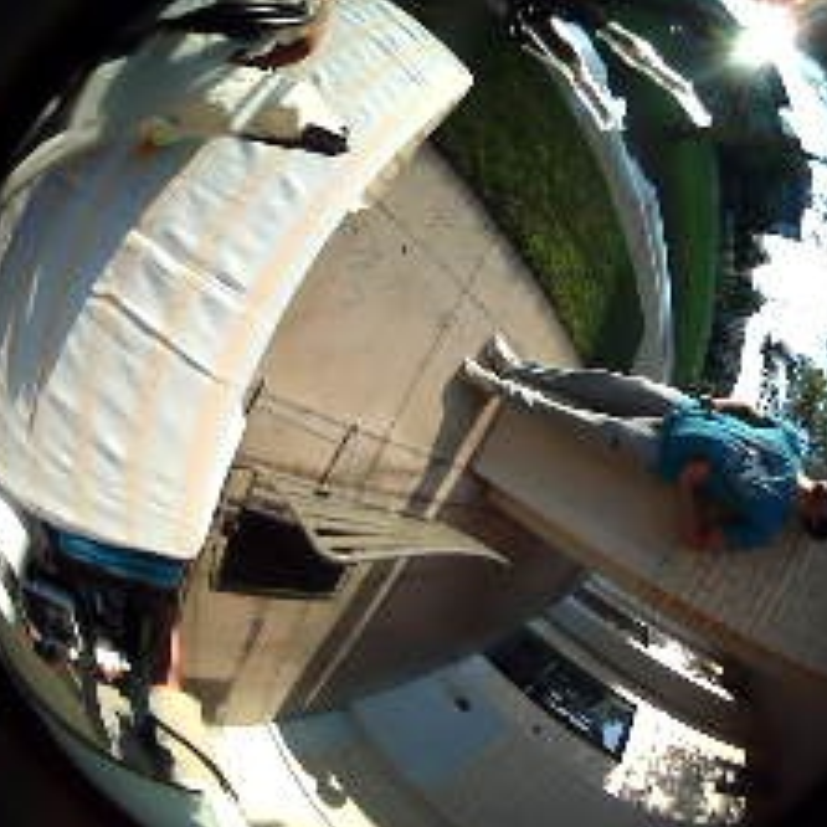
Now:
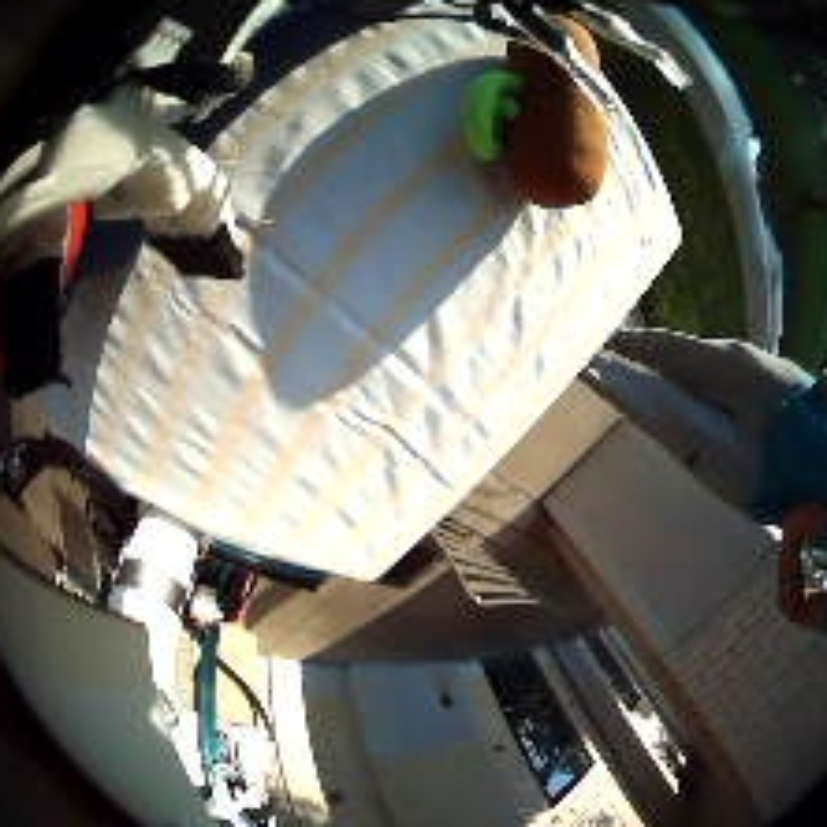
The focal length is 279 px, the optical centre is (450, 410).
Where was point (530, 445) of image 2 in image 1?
[435, 409]
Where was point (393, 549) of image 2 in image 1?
[184, 499]
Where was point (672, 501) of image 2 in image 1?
hidden
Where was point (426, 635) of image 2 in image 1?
[412, 647]
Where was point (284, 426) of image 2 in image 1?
out of view
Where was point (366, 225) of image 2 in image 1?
out of view
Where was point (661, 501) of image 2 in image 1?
hidden
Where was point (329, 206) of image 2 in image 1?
out of view
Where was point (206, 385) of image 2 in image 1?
out of view
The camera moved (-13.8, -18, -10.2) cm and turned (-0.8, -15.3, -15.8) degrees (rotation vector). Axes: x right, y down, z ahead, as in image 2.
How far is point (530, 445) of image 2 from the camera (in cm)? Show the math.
Match in image 1: (435, 409)
Lens distortion: small
Corrected for the turn = (435, 409) rotated by (0.8, 15.3, 15.8) degrees = (511, 411)
Disparity in y = 411 - 445 = -34 px
Pixels from centre = 411 - 410 = 1 px
Depth = (focal length * move down - pixels from centre * move ahead) / disparity = (279 * (-18) - 1 * (-10.2)) / (-34) = (-5022 - (-10.2)) / (-34) = -5011.8 / (-34) = 147.4 cm
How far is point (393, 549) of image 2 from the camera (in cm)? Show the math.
Match in image 1: (184, 499)
Lens distortion: too large to triangulate
Depth by eye ~ 37.2 cm
